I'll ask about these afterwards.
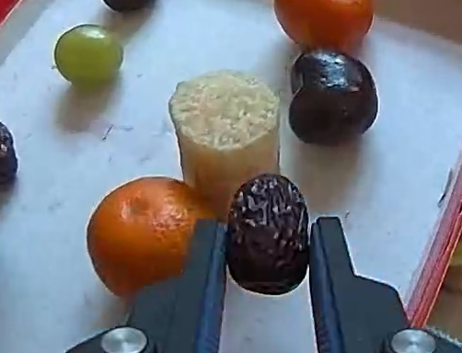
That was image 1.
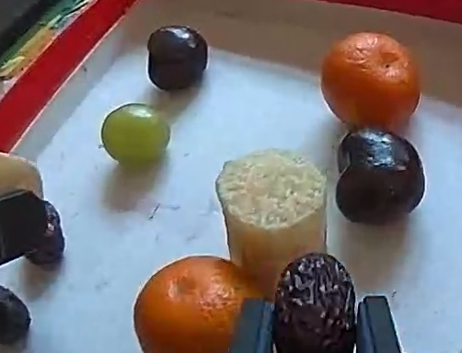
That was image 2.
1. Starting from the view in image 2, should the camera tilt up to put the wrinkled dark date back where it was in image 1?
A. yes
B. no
B
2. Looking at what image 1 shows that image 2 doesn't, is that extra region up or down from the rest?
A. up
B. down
B
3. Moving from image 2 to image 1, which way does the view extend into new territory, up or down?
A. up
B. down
B
